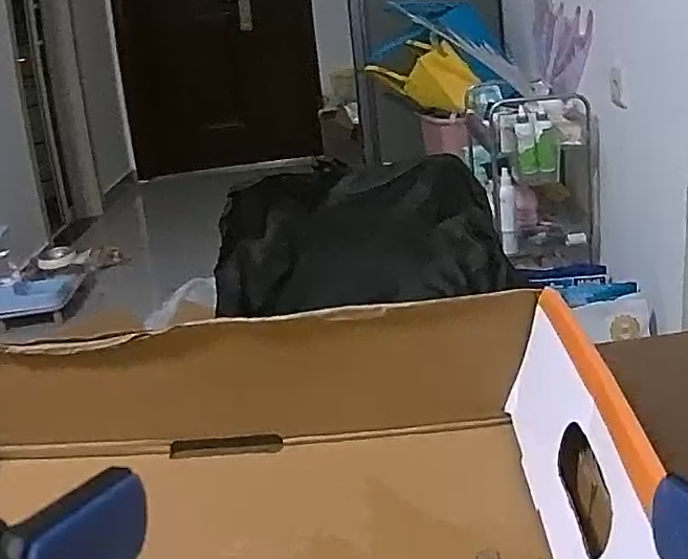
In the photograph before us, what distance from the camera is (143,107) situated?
14.877ft

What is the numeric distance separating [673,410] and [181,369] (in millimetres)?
249

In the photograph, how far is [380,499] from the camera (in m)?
0.335

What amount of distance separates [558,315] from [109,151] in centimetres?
430.2

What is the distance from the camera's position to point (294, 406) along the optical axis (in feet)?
1.249

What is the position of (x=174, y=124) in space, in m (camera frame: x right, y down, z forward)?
(-1.029, -0.933, 4.574)

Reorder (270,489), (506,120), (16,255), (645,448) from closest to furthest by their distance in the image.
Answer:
(645,448), (270,489), (506,120), (16,255)

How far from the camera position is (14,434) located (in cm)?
39.3

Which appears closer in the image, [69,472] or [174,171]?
[69,472]

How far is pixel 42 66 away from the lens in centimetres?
346.3

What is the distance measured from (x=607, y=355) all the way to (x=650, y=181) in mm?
1203

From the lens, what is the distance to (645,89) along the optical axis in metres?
1.471

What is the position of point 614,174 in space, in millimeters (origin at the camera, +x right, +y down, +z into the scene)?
(627, -248, 1734)

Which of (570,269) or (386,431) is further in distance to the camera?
(570,269)

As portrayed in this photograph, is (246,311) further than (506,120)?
No

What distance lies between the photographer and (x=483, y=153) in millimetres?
1951

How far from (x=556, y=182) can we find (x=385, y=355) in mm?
1586

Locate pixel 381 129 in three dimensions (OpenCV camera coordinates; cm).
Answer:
(13.9, -56.7, 291.2)

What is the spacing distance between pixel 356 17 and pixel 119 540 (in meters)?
2.836

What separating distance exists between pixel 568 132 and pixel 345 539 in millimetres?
1622

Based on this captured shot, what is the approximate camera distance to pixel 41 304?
8.614 ft

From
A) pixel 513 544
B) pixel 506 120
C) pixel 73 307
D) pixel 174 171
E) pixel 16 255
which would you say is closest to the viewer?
pixel 513 544

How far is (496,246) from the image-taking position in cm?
133.7
